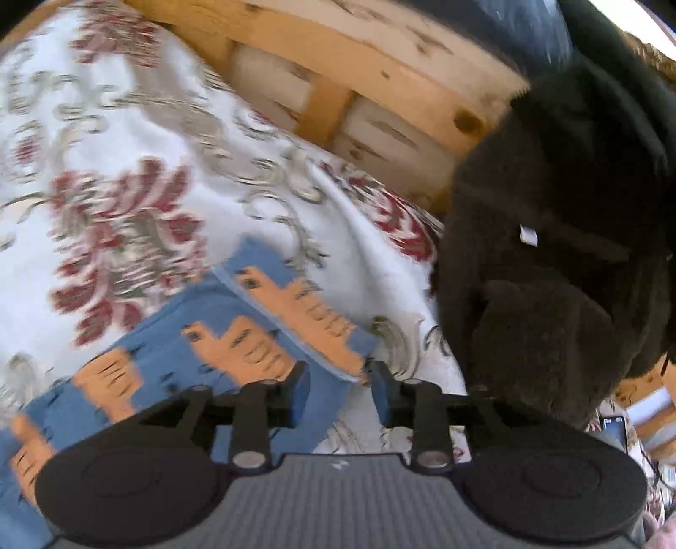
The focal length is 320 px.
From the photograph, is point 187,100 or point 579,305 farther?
point 187,100

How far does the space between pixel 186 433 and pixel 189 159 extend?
23.3 centimetres

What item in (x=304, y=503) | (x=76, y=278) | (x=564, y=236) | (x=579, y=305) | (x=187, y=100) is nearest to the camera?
(x=304, y=503)

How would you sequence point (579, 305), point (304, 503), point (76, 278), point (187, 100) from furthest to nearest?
point (187, 100) → point (579, 305) → point (76, 278) → point (304, 503)

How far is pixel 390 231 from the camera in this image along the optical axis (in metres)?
0.235

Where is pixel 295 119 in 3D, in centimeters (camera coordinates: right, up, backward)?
(-5.9, 22.6, -35.9)

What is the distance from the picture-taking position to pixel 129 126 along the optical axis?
0.720ft

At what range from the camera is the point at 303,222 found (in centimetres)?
23.4

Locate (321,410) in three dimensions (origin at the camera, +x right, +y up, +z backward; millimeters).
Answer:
(-14, -82, -211)

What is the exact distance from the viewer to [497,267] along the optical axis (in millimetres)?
219

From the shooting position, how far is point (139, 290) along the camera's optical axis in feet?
0.692

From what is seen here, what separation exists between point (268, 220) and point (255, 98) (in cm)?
26.8

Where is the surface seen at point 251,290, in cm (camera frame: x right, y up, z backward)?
(-6.0, 0.2, -20.2)

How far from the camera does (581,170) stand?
0.633 feet

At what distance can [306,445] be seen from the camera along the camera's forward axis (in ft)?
0.659

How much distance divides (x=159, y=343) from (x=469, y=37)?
413 mm

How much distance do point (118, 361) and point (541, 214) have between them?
0.355 metres

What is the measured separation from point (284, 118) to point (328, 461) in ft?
1.356

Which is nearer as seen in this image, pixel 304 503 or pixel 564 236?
pixel 304 503

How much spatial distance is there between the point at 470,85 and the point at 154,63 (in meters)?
0.382

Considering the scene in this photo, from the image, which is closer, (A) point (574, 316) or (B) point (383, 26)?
(A) point (574, 316)

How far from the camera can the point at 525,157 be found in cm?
20.9

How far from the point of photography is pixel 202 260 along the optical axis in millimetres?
222
